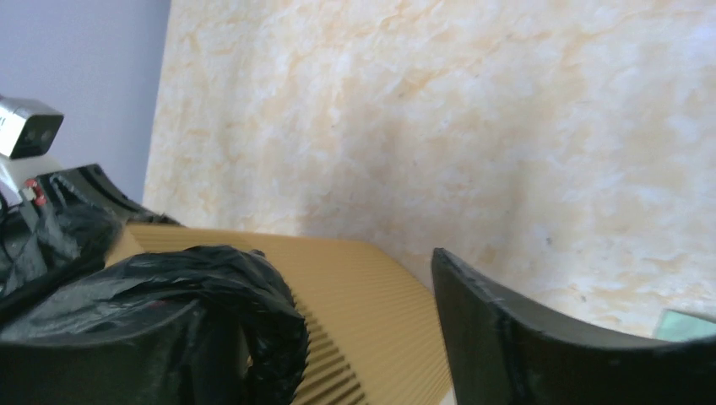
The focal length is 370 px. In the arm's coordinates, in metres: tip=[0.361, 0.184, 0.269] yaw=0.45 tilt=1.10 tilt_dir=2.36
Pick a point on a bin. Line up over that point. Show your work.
Bin: pixel (371, 304)
Going straight down, the gripper lands at: (492, 255)
Gap right in the picture ≈ -0.070 m
Gap up in the picture ≈ -0.039 m
Picture right, in the arm's axes = (cos(yaw), sin(yaw)) = (cos(0.45), sin(0.45)) = (0.900, 0.435)
Picture up, in the arm's axes = (-sin(yaw), cos(yaw)) = (-0.435, 0.900)
Move = gap right × picture right + gap up × picture up = -0.070 × (0.900, 0.435) + (-0.039) × (-0.435, 0.900) = (-0.046, -0.066) m
Target = tip + move = (0.361, 0.184) + (-0.046, -0.066) = (0.315, 0.118) m
Length of the move = √((-0.046)² + (-0.066)²) = 0.080 m
Lined up before the move (within 0.02 m)? 0.080 ≥ 0.02, so no
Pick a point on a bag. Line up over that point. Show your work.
Bag: pixel (169, 312)
Going straight down, the gripper lands at: (492, 255)
Gap right in the picture ≈ 0.003 m
Gap up in the picture ≈ -0.012 m
Picture right, in the arm's axes = (cos(yaw), sin(yaw)) = (cos(0.45), sin(0.45)) = (0.900, 0.435)
Picture up, in the arm's axes = (-sin(yaw), cos(yaw)) = (-0.435, 0.900)
Move = gap right × picture right + gap up × picture up = 0.003 × (0.900, 0.435) + (-0.012) × (-0.435, 0.900) = (0.008, -0.009) m
Target = tip + move = (0.361, 0.184) + (0.008, -0.009) = (0.369, 0.175) m
Length of the move = √(0.008² + (-0.009)²) = 0.012 m
Lined up before the move (within 0.02 m)? 0.012 < 0.02, so yes
